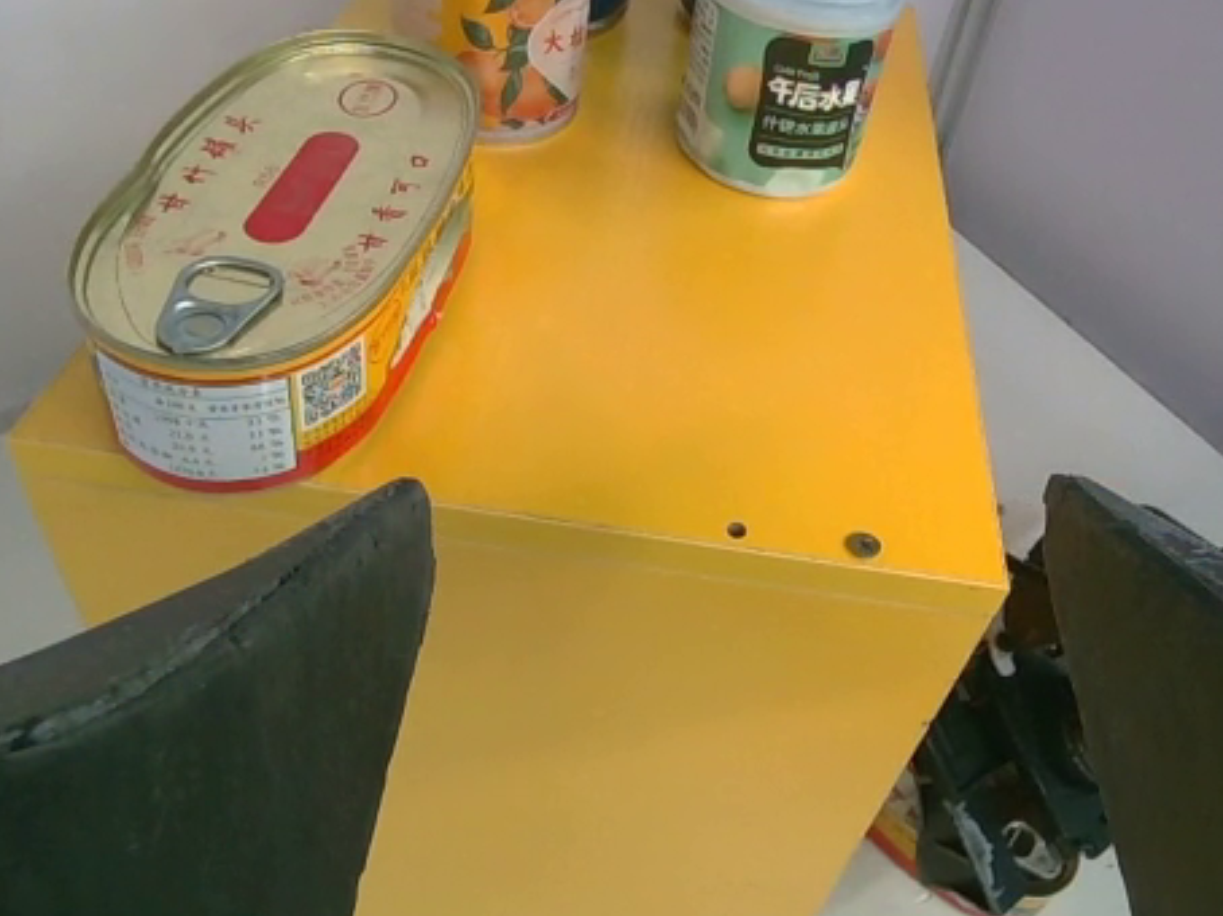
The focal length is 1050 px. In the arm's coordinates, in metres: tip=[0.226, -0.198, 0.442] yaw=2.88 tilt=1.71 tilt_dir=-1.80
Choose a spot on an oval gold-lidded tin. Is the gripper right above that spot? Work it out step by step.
Oval gold-lidded tin: pixel (262, 278)
Where the gripper would land: (663, 786)
Gap right in the image ~ -0.100 m
Gap up in the image ~ 0.088 m
Image right, in the arm's axes = (cos(yaw), sin(yaw)) = (cos(2.88), sin(2.88)) = (-0.966, 0.259)
Image up, in the arm's axes = (-sin(yaw), cos(yaw)) = (-0.259, -0.966)
Move = gap right * image right + gap up * image up = -0.100 * (-0.966, 0.259) + 0.088 * (-0.259, -0.966) = (0.074, -0.111) m
Goal = tip + move = (0.226, -0.198) + (0.074, -0.111) = (0.300, -0.309) m
Distance to move = sqrt(0.074**2 + (-0.111)**2) = 0.133 m
Lined up (within 0.02 m)? 0.133 >= 0.02, so no
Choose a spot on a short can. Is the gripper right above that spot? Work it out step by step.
Short can: pixel (801, 4)
Where the gripper would land: (663, 786)
Gap right in the image ~ 0.020 m
Gap up in the image ~ 0.215 m
Image right, in the arm's axes = (cos(yaw), sin(yaw)) = (cos(2.88), sin(2.88)) = (-0.966, 0.259)
Image up, in the arm's axes = (-sin(yaw), cos(yaw)) = (-0.259, -0.966)
Move = gap right * image right + gap up * image up = 0.020 * (-0.966, 0.259) + 0.215 * (-0.259, -0.966) = (-0.075, -0.203) m
Goal = tip + move = (0.226, -0.198) + (-0.075, -0.203) = (0.151, -0.401) m
Distance to move = sqrt((-0.075)**2 + (-0.203)**2) = 0.216 m
Lined up (within 0.02 m)? 0.216 >= 0.02, so no
